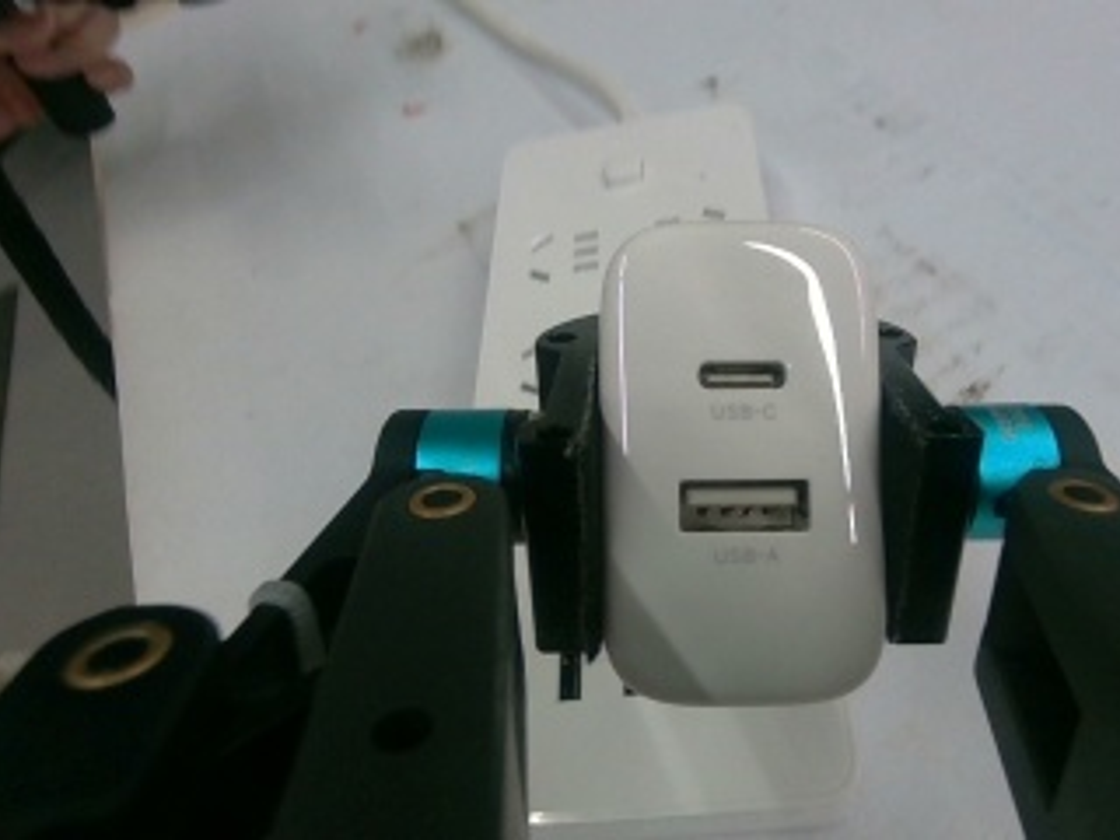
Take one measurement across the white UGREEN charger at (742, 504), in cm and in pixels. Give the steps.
Actual size ≈ 6.0 cm
Edge pixels: (734, 224), (748, 703)
Apparent size = √((748 - 734)² + (703 - 224)²) = 479 px
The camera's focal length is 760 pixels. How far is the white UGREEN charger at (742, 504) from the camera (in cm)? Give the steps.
Distance from the camera = focal length × actual size / apparent size = 760 × 6.0 / 479 = 9.5 cm
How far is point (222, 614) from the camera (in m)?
0.220
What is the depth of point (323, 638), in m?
0.073
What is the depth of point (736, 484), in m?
0.092
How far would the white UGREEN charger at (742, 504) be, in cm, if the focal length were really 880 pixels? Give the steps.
Distance from the camera = focal length × actual size / apparent size = 880 × 6.0 / 479 = 11.0 cm
